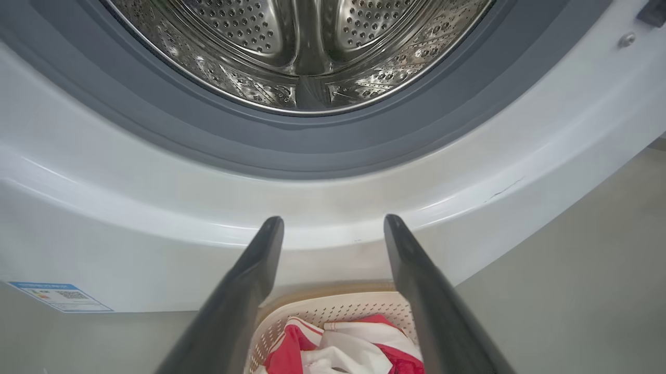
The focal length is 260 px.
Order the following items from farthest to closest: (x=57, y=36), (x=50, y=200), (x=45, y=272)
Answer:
(x=45, y=272) > (x=50, y=200) > (x=57, y=36)

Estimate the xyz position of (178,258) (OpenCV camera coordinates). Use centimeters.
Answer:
(-16.8, 8.7, 27.8)

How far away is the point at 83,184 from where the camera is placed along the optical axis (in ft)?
0.636

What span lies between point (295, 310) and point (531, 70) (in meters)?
0.339

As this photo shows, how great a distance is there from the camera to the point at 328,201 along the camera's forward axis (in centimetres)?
25.2

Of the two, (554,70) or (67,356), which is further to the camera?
(67,356)

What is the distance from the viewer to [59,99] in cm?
15.7

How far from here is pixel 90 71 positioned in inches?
5.85

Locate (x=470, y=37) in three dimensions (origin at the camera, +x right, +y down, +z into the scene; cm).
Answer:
(11.0, -11.2, 19.8)

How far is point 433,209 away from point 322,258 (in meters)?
0.138

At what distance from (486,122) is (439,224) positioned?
0.359 feet

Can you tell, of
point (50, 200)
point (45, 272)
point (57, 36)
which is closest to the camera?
point (57, 36)

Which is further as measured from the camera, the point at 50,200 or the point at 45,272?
the point at 45,272

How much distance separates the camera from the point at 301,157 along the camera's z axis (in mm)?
219

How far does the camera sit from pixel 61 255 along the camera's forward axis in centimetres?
26.3

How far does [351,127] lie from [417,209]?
10.6 centimetres

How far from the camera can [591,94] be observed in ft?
0.590

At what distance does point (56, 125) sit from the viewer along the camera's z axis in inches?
6.65

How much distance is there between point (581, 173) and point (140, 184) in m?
0.386

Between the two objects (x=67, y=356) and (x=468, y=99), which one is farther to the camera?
(x=67, y=356)

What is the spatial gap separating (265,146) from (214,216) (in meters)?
0.090

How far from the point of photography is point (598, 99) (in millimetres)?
182

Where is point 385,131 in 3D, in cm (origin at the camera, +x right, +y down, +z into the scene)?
(4.7, -4.1, 21.8)
